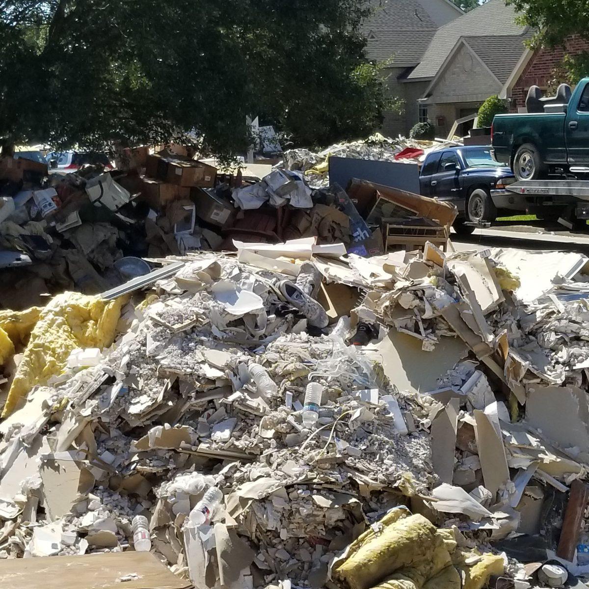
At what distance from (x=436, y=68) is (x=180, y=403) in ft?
123

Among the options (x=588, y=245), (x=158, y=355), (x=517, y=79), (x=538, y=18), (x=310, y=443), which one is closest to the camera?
(x=310, y=443)

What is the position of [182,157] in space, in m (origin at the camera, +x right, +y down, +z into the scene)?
(-1.87, -2.29, 13.09)

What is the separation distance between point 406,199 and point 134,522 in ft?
27.7

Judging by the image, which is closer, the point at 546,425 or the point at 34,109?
the point at 546,425

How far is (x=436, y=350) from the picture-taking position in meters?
5.97

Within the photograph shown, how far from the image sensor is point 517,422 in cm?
561

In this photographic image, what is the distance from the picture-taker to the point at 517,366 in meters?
5.74

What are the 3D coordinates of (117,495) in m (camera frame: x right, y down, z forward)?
(-1.12, 1.27, 4.95)

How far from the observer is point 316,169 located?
24.8m

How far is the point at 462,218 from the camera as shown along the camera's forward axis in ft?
52.4

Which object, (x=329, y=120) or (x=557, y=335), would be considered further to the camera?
(x=329, y=120)

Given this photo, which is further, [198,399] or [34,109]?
[34,109]

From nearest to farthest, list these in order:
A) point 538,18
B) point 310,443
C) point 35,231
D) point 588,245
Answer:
point 310,443
point 35,231
point 588,245
point 538,18

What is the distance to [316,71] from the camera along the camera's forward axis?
543 inches

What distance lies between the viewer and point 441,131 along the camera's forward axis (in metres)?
38.5

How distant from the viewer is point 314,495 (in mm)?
4375

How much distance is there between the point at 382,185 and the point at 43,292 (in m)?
5.82

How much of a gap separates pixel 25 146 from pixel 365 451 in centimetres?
915

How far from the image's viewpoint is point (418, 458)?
482cm

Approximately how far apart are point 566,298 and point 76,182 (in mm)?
7465

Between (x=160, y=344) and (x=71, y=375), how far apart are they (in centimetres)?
93

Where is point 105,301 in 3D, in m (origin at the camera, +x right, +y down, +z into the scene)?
(-1.66, 0.06, 6.88)
